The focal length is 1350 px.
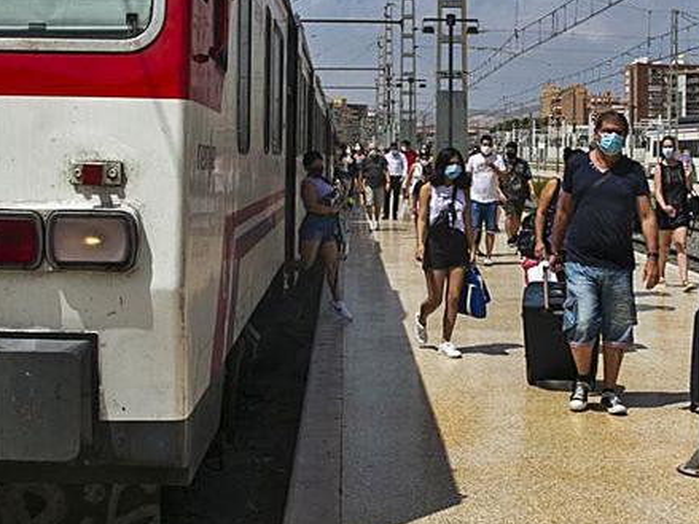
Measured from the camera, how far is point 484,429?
301 inches

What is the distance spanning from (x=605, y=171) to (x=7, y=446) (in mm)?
4523

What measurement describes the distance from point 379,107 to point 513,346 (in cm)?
6905

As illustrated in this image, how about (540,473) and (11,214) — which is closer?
(11,214)

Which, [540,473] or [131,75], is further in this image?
[540,473]

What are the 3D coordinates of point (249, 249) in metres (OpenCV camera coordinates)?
(-0.49, -0.07, 6.66)

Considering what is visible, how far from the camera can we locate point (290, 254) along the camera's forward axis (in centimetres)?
1304

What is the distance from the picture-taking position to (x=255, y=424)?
9.02 meters

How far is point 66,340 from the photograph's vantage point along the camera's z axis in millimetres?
4006

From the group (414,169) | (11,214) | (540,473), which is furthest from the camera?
(414,169)

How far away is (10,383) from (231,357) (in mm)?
2520

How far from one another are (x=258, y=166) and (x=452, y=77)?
17.7 m

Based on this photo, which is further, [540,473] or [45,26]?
[540,473]

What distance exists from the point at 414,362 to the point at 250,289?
3.24 metres

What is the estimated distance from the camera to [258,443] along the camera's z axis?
846cm

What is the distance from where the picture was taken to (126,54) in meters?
4.04

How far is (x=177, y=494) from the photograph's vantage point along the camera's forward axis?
22.8 feet

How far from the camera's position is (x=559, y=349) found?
8.80 metres

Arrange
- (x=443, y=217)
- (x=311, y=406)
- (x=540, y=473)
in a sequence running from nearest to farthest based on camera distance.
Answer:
(x=540, y=473)
(x=311, y=406)
(x=443, y=217)

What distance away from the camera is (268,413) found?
30.8 feet

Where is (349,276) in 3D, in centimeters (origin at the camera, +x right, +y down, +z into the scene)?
(1, 17, 1696)

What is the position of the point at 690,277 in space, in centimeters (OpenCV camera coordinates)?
(419, 20, 1649)

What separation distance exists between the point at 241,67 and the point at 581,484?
8.24 feet
